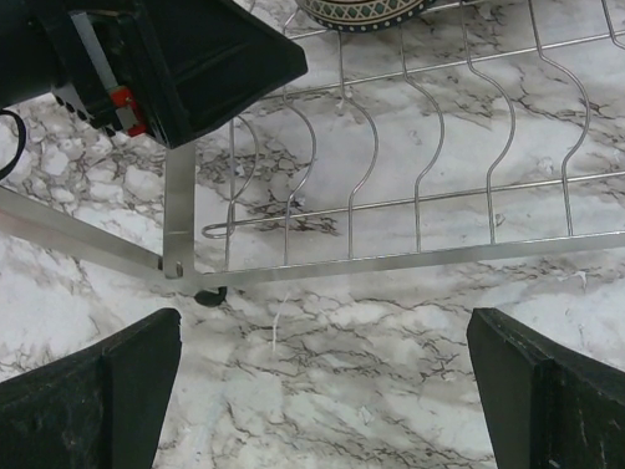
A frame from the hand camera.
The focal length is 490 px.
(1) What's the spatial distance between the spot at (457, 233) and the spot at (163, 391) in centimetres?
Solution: About 21.8 cm
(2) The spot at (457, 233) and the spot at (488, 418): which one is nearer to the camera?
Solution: The spot at (488, 418)
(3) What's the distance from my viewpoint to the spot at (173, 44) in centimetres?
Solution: About 20.0 cm
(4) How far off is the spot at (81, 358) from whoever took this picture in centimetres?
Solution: About 10.3 cm
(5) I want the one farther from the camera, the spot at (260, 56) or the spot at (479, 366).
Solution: The spot at (260, 56)
